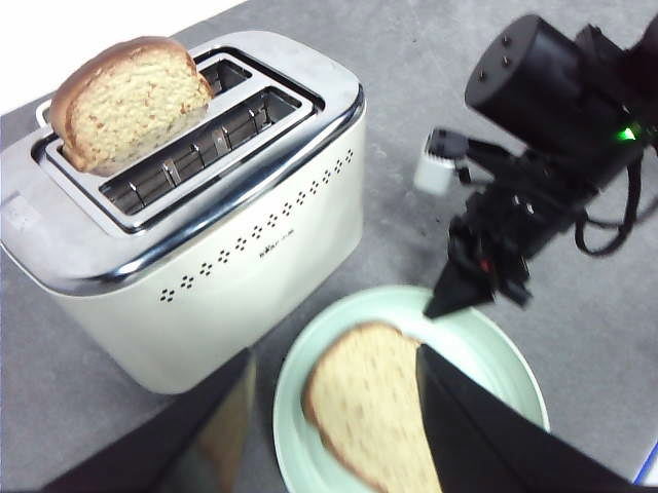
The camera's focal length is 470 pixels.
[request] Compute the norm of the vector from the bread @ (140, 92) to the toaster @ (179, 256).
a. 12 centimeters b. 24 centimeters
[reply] a
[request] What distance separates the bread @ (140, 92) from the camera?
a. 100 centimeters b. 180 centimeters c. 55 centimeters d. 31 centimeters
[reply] d
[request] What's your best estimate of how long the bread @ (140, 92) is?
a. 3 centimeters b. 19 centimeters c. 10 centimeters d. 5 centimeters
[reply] c
